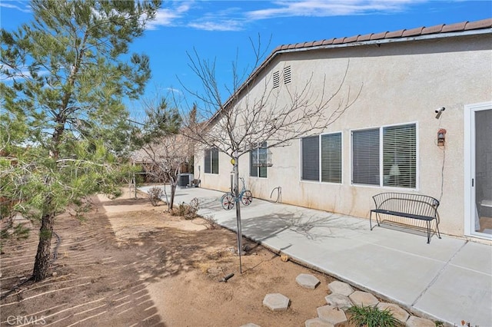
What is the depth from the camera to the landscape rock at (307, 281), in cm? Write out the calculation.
Edges: (295, 278), (319, 283)
Physical size parallel to the image plane: about 34.9 cm
Size in pixels = sqrt((319 - 295)^2 + (283 - 278)^2) = 25 px
Focal length: about 260 px
Depth = focal length * physical size / size in pixels = 260 * 34.9 / 25 = 363.0 cm
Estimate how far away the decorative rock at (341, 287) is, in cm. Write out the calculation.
Edges: (327, 285), (353, 291)
Physical size parallel to the image plane: about 35.2 cm
Size in pixels = sqrt((353 - 327)^2 + (291 - 285)^2) = 27 px
Depth = focal length * physical size / size in pixels = 260 * 35.2 / 27 = 339.0 cm
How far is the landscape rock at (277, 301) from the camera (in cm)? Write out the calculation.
Edges: (262, 301), (290, 301)
Physical size parallel to the image plane: about 33.5 cm
Size in pixels = 290 - 262 = 28 px
Depth = focal length * physical size / size in pixels = 260 * 33.5 / 28 = 311.1 cm
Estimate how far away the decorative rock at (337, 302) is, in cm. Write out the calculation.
Edges: (325, 296), (352, 305)
Physical size parallel to the image plane: about 34.4 cm
Size in pixels = sqrt((352 - 325)^2 + (305 - 296)^2) = 28 px
Depth = focal length * physical size / size in pixels = 260 * 34.4 / 28 = 319.4 cm
